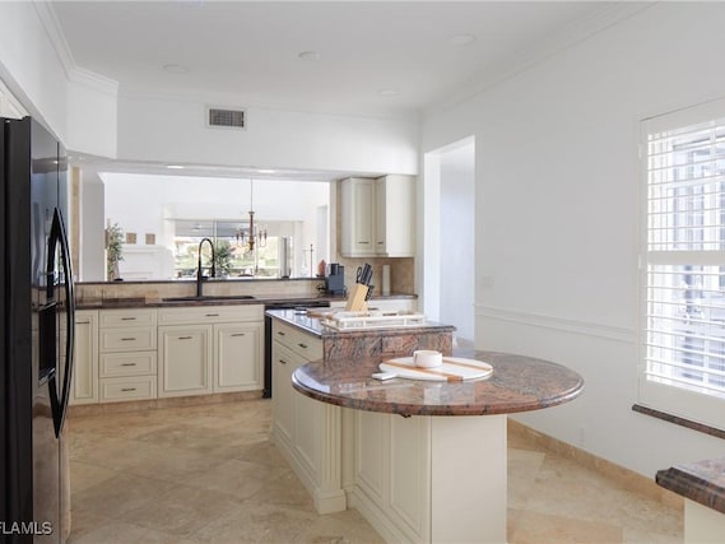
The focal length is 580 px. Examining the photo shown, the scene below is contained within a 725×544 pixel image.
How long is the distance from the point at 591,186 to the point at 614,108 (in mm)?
442

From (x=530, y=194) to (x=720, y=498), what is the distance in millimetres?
3128

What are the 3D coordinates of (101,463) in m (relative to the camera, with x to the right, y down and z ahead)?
(-1.59, 1.17, 3.58)

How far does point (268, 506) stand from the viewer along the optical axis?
292 centimetres

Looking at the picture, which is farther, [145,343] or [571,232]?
[145,343]

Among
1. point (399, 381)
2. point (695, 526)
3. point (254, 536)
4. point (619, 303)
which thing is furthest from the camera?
point (619, 303)

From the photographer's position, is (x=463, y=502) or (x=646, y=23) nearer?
(x=463, y=502)

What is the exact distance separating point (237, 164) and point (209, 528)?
3.16m

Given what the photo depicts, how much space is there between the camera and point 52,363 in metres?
2.09

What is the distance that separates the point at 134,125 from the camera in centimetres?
475

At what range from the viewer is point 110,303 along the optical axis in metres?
4.81

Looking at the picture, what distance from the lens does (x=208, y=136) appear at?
496 centimetres

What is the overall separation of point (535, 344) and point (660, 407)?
102 centimetres

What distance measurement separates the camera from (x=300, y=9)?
325cm

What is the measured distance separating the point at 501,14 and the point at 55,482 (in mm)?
3193

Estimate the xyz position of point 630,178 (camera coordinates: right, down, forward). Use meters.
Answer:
(1.43, -0.50, 3.09)

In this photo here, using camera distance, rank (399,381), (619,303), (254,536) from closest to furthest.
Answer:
(399,381), (254,536), (619,303)

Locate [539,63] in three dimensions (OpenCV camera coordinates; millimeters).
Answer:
(1164, -1372, 3802)

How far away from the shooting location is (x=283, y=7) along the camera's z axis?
323cm

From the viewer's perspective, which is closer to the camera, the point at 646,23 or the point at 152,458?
the point at 646,23

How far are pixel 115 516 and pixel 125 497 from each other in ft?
0.75

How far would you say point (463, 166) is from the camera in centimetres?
631

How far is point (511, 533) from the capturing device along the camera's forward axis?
8.51ft
